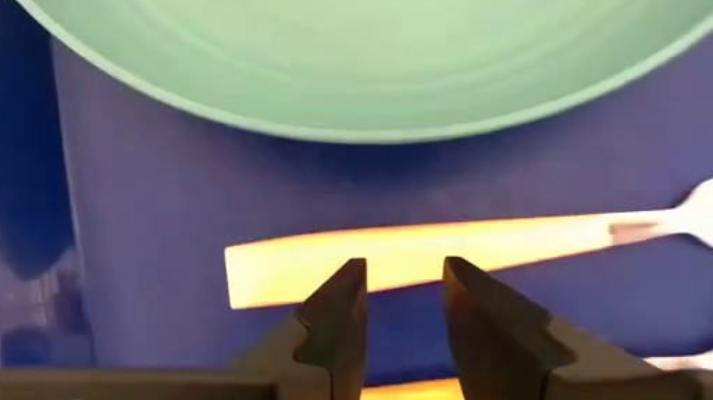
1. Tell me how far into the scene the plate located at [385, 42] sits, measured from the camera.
roughly 13.8 cm
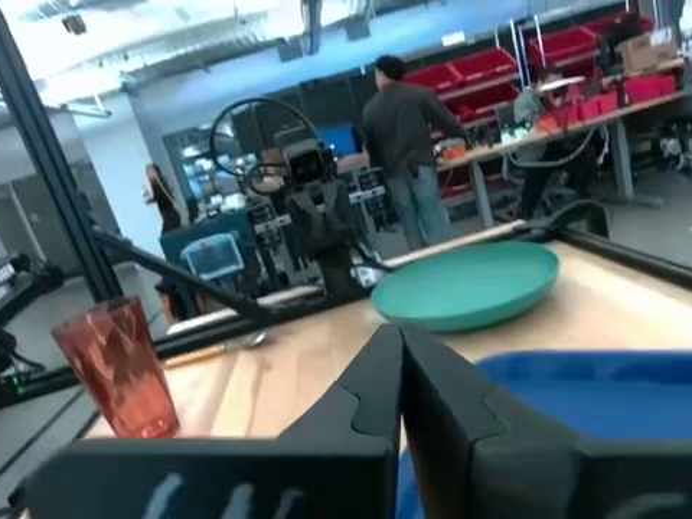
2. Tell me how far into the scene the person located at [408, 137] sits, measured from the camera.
roughly 294.9 cm
